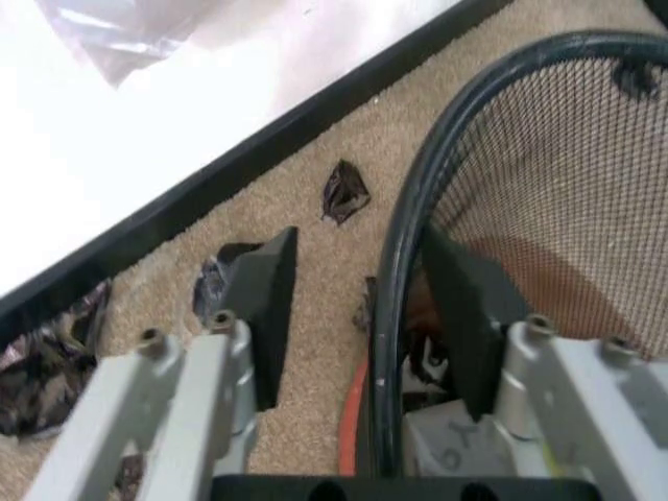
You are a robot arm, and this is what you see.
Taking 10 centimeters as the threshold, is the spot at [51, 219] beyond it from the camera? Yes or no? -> Yes
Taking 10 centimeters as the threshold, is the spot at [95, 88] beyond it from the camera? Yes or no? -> Yes
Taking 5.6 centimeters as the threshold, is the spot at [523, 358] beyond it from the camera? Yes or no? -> Yes
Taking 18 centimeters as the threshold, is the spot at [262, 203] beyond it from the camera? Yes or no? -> Yes
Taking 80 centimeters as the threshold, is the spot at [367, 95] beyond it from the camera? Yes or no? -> No
